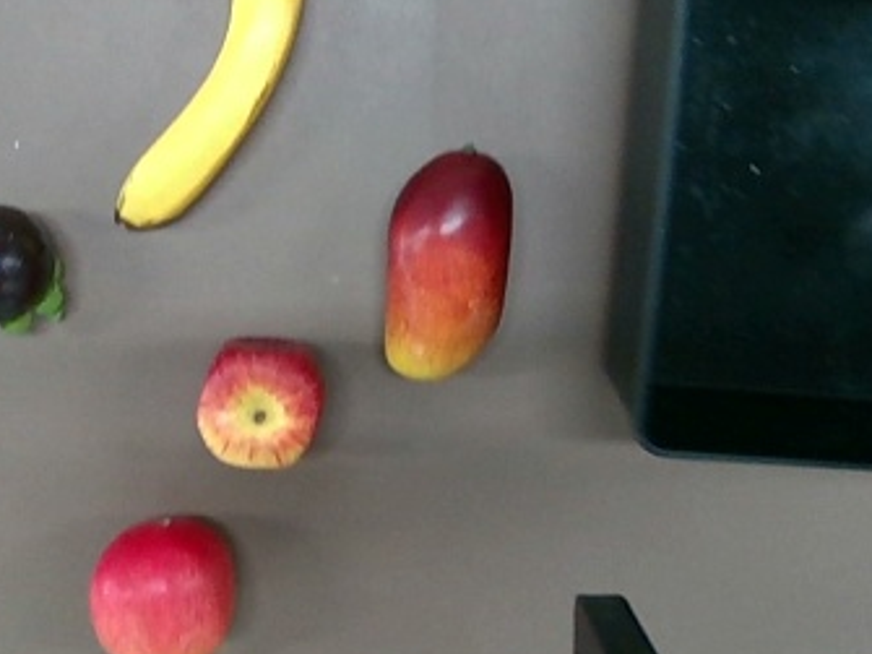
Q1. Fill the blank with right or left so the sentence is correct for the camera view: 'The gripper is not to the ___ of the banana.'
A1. Left.

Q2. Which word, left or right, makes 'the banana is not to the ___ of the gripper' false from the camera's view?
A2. Left.

